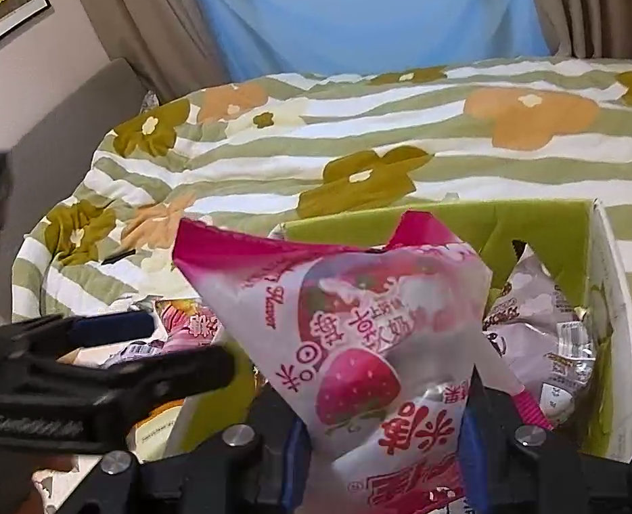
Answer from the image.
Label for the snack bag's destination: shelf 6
need distance point 398,112 to the box located at 555,223
A rough figure will do.
0.78 metres

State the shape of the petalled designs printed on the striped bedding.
Flower-shaped

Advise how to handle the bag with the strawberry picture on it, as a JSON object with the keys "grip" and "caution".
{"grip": "gentle pinch across the middle", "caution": "avoid squeezing hard, as the contents may crush or the wrapper may tear"}

From the camera's point of view, which is nearer: the box located at 555,223 or point 377,24?
The box located at 555,223

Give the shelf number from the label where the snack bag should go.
Shelf 6

So how far is point 241,178 from point 559,395? A rough figure will do.
0.99 metres

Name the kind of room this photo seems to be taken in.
A bedroom

Tell me how far into the scene the spot located at 373,325 sits, measured from the camera. A rough figure will do.
0.09 metres

